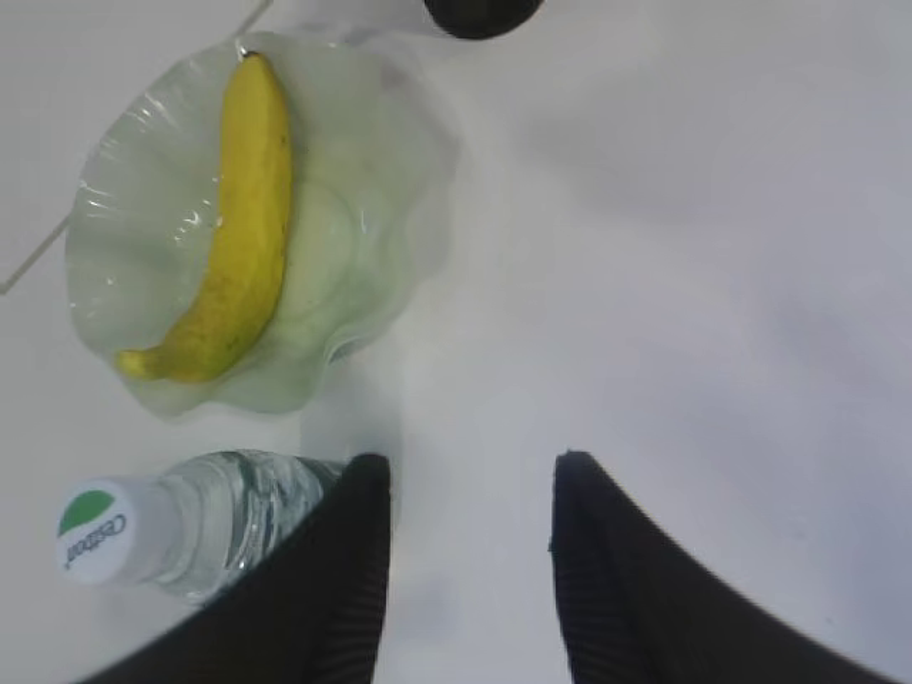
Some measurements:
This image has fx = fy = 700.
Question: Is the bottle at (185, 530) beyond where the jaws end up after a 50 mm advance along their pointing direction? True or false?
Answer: true

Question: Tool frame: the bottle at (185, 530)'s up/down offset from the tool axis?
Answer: down: 72 mm

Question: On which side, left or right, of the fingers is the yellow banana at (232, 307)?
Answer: left

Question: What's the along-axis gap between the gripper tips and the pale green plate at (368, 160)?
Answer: 312 mm

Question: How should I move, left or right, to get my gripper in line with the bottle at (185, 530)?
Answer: left

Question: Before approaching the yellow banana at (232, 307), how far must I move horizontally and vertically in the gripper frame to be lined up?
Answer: left: 122 mm, down: 55 mm

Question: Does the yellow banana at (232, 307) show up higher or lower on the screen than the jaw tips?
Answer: higher

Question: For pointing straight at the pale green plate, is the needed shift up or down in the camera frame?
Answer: up

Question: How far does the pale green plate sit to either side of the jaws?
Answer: left: 55 mm

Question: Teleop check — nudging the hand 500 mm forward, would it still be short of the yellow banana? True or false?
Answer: false

